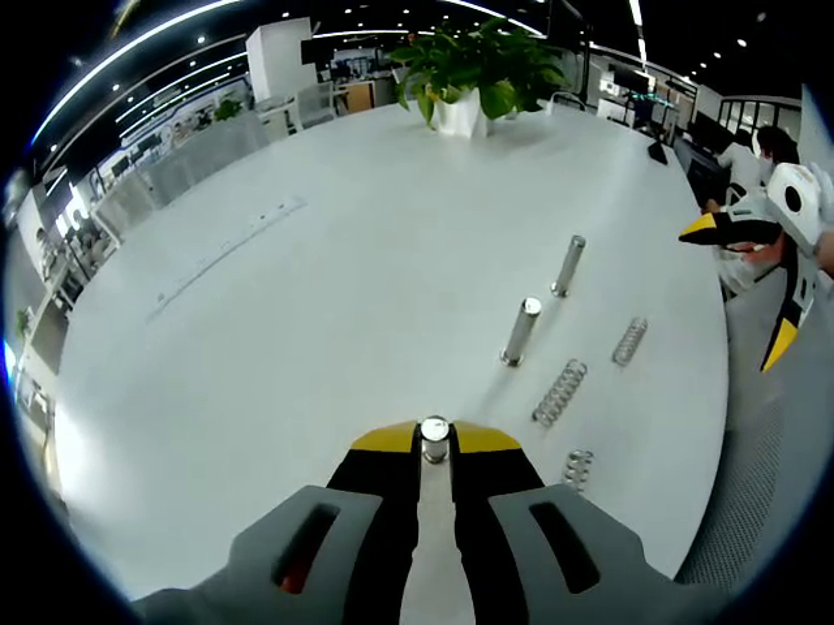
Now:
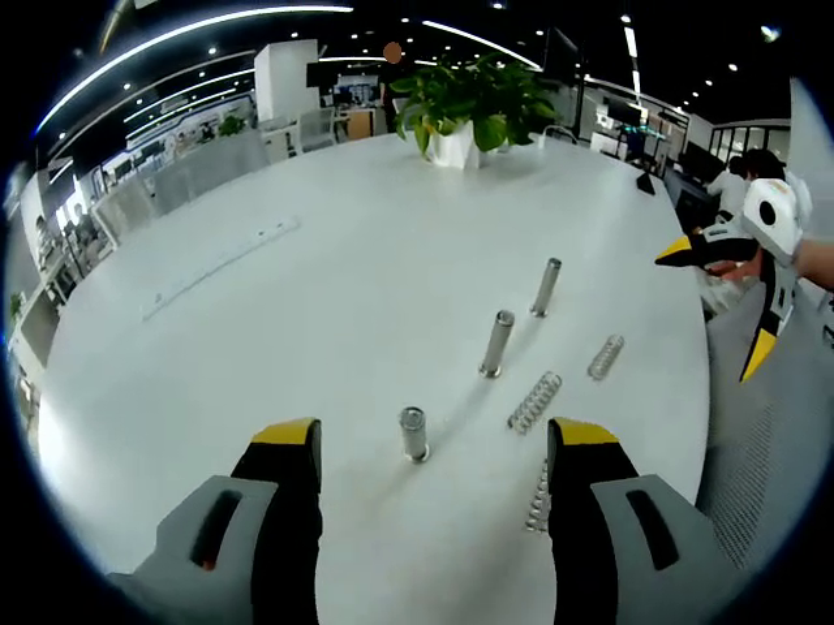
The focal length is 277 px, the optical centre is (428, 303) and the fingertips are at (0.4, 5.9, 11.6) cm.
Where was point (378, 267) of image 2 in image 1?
[386, 247]
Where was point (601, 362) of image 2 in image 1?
[626, 347]
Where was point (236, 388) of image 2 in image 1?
[247, 386]
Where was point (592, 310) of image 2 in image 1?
[614, 289]
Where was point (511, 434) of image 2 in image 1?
[536, 428]
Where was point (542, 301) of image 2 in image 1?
[564, 281]
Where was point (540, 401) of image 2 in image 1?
[565, 392]
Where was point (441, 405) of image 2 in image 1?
[461, 398]
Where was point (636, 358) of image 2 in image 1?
[659, 342]
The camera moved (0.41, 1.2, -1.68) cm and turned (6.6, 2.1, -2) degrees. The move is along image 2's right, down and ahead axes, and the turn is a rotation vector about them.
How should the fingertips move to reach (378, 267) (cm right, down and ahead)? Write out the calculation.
Same point in image 1: (386, 247)
Lens distortion: too large to triangulate
Depth by eye ≈ 29.7 cm
Right of the camera = (x − centre x) × depth ÷ focal length = (378 − 428) × 29.7 ÷ 277 = -5.4 cm
Down from the camera = (y − centre y) × depth ÷ focal length = (267 − 303) × 29.7 ÷ 277 = -3.9 cm
From the fingertips = (right, down, depth) − fingertips = (-5.4, -3.9, 29.7) − (0.4, 5.9, 11.6) = (-5.8, -9.8, 18.1) cm
Between the fingers? no
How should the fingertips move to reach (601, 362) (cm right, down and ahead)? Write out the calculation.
Same point in image 1: (626, 347)
Lens distortion: noticeable, but triangulation still works here
With the camera's turn undone = (626, 347) rotated by (-6.6, -2.1, 2) degrees = (614, 386)
Shift in y = 386 − 362 = 24 px
Pixels from centre = 386 − 303 = 83 px
Depth = (focal length × move down − pixels from centre × move ahead) ÷ shift = (277 × 1.2 − 83 × (-1.68)) ÷ 24 = (332.4 − (-139.44)) ÷ 24 = 471.84 ÷ 24 = 19.7 cm
Right of the camera ≈ 14.7 cm
Down from the camera ≈ 5.0 cm
From the fingertips = (right, down, depth) − fingertips = (14.7, 5.0, 19.7) − (0.4, 5.9, 11.6) = (14.3, -0.9, 8.1) cm
Between the fingers? no
